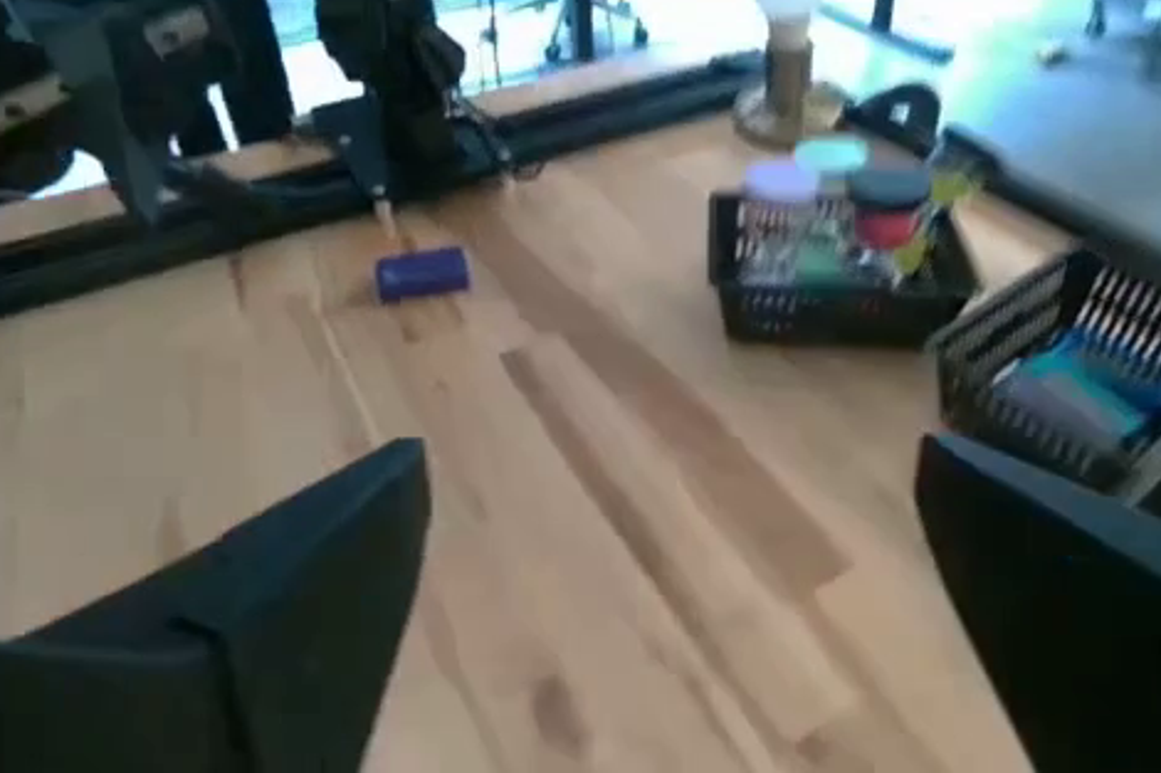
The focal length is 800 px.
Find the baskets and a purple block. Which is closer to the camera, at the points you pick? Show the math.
Baskets: pixel (846, 258), depth ≈ 47.5 cm
Purple block: pixel (421, 275), depth ≈ 54.9 cm
Depths: 47.5 < 54.9
Answer: baskets
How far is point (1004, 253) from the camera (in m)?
0.567
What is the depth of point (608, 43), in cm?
319.3
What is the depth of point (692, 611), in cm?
35.9
